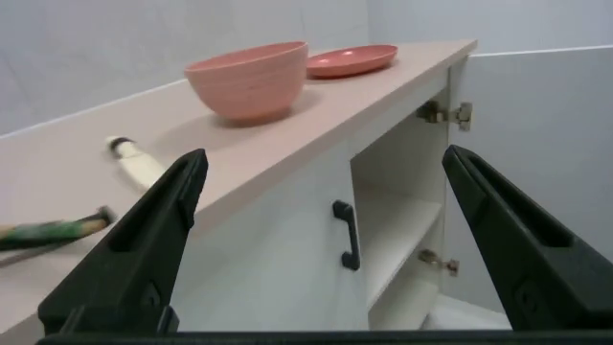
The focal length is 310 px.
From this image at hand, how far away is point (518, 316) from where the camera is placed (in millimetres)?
86

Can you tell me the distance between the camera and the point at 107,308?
0.215 feet

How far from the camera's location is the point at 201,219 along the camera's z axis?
8.93 inches

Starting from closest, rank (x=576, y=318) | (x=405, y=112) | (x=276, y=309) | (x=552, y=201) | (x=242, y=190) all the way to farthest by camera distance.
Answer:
1. (x=576, y=318)
2. (x=242, y=190)
3. (x=276, y=309)
4. (x=405, y=112)
5. (x=552, y=201)

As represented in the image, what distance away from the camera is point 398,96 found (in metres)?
0.416

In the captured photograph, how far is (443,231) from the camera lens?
79.2 cm

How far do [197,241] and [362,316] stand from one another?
35.8 centimetres

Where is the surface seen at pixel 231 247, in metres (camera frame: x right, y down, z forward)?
(-0.065, 0.061, 0.272)

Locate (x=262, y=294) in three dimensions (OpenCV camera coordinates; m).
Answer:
(-0.043, 0.119, 0.316)

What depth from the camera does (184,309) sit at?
0.249m

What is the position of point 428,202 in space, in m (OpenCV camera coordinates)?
(0.307, 0.062, 0.775)

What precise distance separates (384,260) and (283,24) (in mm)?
821

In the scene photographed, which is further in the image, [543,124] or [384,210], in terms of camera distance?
[384,210]

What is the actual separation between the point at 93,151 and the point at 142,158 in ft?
0.525

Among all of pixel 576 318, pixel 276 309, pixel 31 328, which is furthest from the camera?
pixel 276 309

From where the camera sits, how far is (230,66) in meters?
0.315

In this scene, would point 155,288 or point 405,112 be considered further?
point 405,112

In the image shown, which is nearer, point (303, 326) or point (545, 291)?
point (545, 291)

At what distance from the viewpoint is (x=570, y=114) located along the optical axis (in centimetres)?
54.0

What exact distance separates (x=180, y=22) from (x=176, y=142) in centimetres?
55.3

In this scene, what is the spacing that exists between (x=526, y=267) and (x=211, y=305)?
0.816ft

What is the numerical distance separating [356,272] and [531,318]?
391mm

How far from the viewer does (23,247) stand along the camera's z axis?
20.8cm
